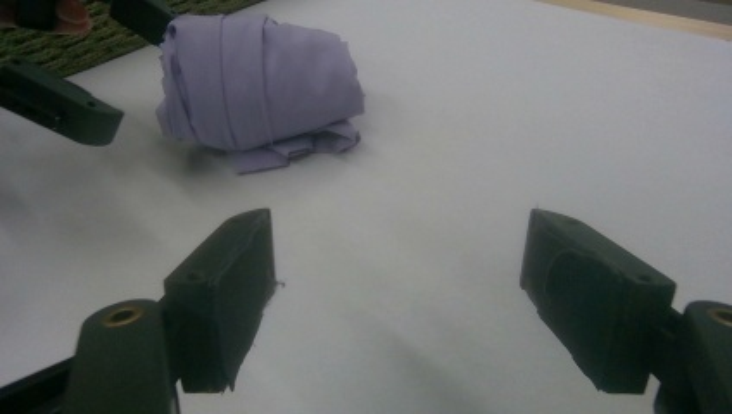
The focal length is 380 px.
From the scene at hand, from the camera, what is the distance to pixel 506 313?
15.7 centimetres

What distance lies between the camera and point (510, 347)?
14.8cm

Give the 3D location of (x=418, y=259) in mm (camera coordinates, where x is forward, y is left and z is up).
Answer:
(178, -25, -25)

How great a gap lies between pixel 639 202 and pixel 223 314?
21.3 centimetres

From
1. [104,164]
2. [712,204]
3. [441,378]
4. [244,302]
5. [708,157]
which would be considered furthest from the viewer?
[104,164]

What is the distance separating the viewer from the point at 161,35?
23.3 centimetres

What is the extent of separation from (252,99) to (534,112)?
182mm

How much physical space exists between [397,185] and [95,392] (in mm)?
177

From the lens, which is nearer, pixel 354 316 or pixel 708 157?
pixel 354 316

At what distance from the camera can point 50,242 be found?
197 mm

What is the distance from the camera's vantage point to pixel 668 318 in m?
0.065

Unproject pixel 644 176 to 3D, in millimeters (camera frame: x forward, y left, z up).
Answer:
(207, -155, 17)

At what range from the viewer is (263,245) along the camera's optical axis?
88mm

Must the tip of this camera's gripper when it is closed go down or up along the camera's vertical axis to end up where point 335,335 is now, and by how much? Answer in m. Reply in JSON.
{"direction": "down", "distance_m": 0.047}

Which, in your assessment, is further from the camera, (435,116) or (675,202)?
(435,116)

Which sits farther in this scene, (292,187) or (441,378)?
(292,187)

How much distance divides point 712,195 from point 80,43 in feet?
1.519

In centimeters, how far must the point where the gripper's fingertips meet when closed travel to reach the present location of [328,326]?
6.7

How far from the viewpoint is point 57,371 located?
5.7cm

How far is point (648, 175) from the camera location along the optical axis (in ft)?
0.682

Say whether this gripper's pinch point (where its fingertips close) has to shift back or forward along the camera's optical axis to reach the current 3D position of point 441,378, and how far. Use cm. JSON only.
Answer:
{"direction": "forward", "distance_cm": 2.9}

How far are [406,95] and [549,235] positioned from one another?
0.208m

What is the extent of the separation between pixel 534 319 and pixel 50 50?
401mm

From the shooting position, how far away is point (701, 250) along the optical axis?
0.173 meters

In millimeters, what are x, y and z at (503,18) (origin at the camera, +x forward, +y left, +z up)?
(358, -132, 182)

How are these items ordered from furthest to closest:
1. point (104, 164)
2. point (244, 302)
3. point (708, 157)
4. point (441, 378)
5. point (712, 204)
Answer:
point (104, 164) → point (708, 157) → point (712, 204) → point (441, 378) → point (244, 302)

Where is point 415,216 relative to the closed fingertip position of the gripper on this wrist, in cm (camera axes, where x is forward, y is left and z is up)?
(8.4, -1.7, 0.2)
